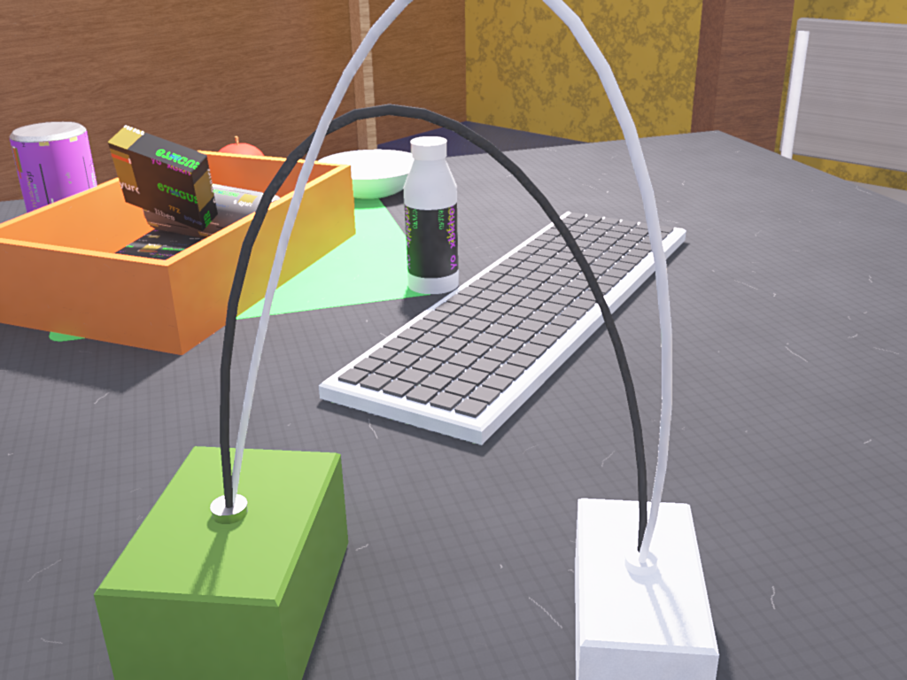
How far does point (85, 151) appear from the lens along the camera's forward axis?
95.7cm

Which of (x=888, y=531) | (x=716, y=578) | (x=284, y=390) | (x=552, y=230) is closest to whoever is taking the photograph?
(x=716, y=578)

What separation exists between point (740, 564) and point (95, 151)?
141.19 inches

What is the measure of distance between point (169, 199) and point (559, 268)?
0.36 meters

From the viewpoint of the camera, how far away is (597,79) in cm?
450.2

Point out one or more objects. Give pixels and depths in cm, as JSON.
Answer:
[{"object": "box", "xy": [164, 177], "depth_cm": 80.2}, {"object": "bottle", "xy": [430, 220], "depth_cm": 78.7}]

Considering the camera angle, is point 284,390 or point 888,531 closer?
point 888,531

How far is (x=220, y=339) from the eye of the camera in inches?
29.23

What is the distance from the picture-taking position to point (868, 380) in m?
0.66

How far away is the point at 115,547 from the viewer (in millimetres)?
505

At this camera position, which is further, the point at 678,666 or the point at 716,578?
the point at 716,578

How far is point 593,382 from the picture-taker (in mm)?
665

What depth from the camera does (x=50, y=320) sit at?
757 millimetres

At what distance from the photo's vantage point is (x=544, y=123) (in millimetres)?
4809

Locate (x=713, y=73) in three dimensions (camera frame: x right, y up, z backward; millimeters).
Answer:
(784, 803, -2762)

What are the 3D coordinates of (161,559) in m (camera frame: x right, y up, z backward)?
(-0.128, -0.096, -0.401)

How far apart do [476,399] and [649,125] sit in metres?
4.04

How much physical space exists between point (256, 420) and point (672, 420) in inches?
11.11
